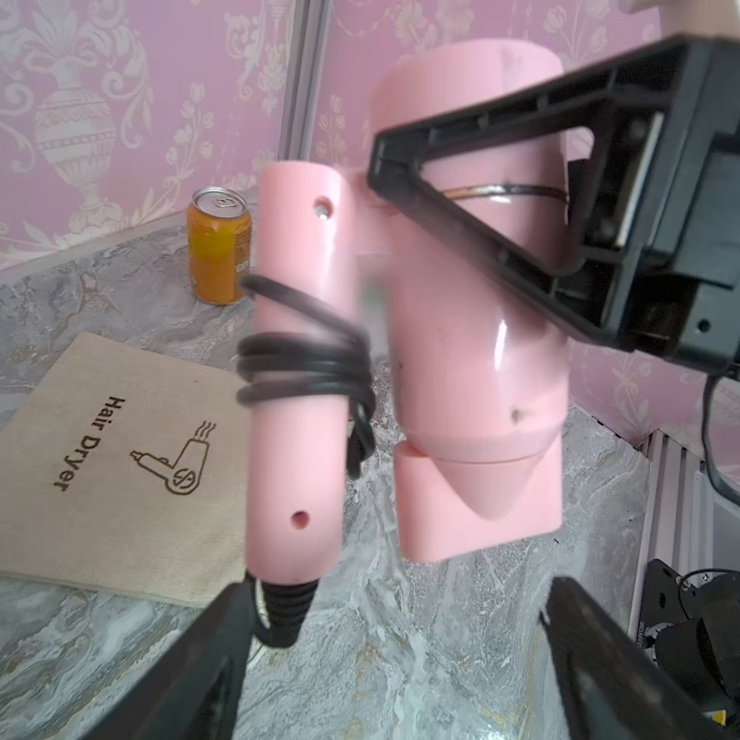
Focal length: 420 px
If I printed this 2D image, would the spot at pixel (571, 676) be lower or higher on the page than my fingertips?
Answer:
Lower.
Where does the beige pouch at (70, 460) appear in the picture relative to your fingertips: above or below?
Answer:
Above.
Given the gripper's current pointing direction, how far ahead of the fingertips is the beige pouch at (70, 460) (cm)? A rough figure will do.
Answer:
21 cm.
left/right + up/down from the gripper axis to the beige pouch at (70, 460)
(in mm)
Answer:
278 mm to the left, then 138 mm down.
